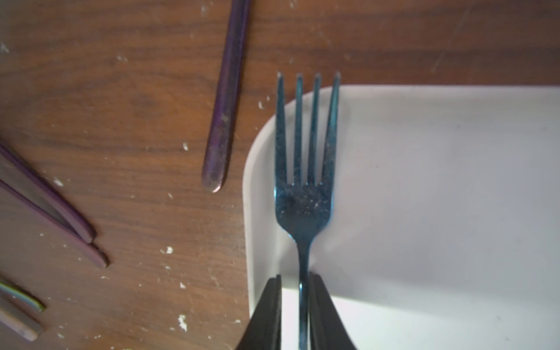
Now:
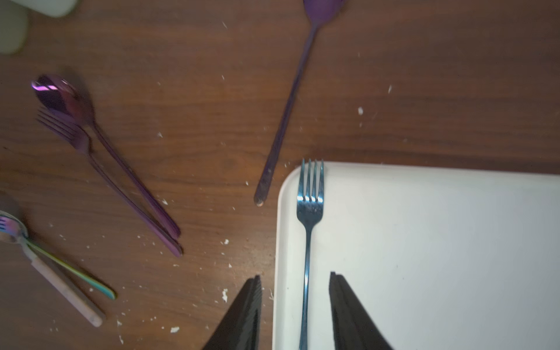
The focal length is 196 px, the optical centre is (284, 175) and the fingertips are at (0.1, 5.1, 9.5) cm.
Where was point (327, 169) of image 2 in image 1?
[346, 105]
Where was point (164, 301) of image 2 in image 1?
[105, 320]
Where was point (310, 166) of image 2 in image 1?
[301, 107]
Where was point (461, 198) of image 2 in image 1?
out of view
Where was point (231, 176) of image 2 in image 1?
[153, 133]
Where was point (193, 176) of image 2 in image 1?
[88, 134]
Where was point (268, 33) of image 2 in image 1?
out of view
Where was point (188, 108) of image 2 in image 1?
out of view
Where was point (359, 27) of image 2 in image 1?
out of view
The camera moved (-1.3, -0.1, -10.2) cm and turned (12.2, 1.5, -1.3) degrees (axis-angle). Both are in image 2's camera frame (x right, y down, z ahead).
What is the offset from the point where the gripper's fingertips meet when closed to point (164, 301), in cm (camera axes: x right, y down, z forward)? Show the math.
Same point in image 1: (105, 320)
Lens distortion: small
Without the rotation = (105, 320) rotated by (-12.2, -1.5, 1.3) degrees = (50, 398)
Shift in x = 50 − 164 = -114 px
Pixels from centre = 50 − 284 = -234 px
Depth = (focal length × move right − pixels from centre × move ahead) ÷ shift = (196 × (-1.3) − (-234) × (-10.2)) ÷ (-114) = (-254.8 − 2386.8) ÷ (-114) = -2641.6 ÷ (-114) = 23.2 cm
Right of the camera ≈ -14.2 cm
Down from the camera ≈ 13.9 cm
Offset = (right, down, depth) − fingertips = (-14.2, 13.9, 23.2) − (0.1, 5.1, 9.5) = (-14.3, 8.8, 13.7) cm
Is that point where the fingertips would close? no
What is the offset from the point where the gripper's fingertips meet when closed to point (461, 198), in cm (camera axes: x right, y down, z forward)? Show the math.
Same point in image 1: out of view, so can't triangulate
Estimated depth ≈ 15.4 cm
Right of the camera = (x − centre x) × depth ÷ focal length = (461 − 284) × 15.4 ÷ 196 = 13.9 cm
Down from the camera = (y − centre y) × depth ÷ focal length = (198 − 175) × 15.4 ÷ 196 = 1.8 cm
Offset = (right, down, depth) − fingertips = (13.9, 1.8, 15.4) − (0.1, 5.1, 9.5) = (13.8, -3.3, 5.9) cm
Is that point where the fingertips would close? no
